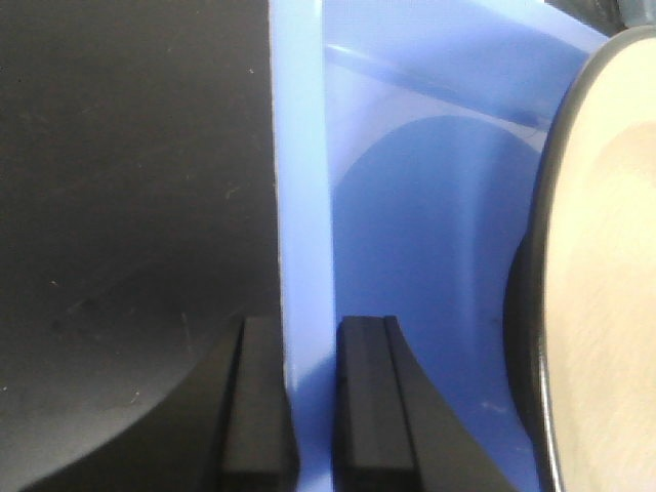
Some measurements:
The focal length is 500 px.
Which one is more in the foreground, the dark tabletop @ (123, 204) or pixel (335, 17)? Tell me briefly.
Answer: Going with pixel (335, 17).
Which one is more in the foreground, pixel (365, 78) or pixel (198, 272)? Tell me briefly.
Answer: Going with pixel (365, 78).
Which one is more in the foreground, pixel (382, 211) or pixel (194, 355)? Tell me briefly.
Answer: Going with pixel (382, 211).
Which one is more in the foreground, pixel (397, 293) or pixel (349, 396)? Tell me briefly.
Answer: Going with pixel (349, 396).
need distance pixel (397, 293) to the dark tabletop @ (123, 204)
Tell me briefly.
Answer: About 0.218 metres, straight-line.
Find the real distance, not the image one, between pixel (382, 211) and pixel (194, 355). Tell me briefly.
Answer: Straight line: 0.198 metres.
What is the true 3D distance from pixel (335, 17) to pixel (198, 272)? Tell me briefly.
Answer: Around 0.228 metres.
